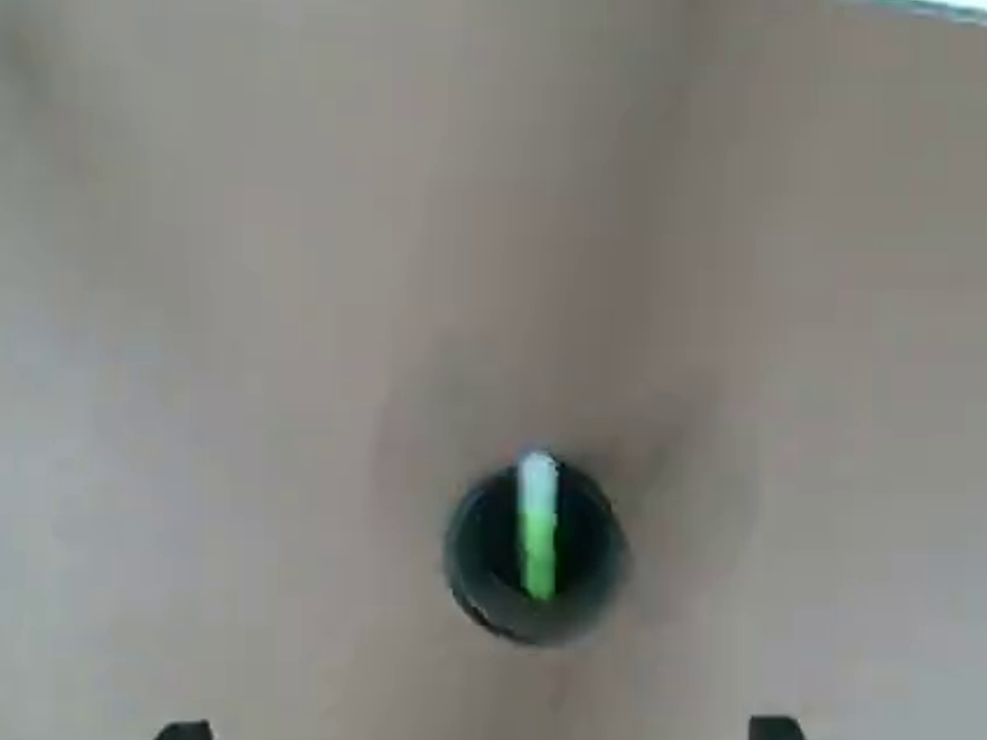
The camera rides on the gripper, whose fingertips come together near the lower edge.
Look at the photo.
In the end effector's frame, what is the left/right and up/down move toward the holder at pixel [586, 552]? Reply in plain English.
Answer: Move the gripper 3.3 cm right and 6.4 cm down.
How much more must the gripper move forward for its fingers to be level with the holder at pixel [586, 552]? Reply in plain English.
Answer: Around 33.1 cm forward.
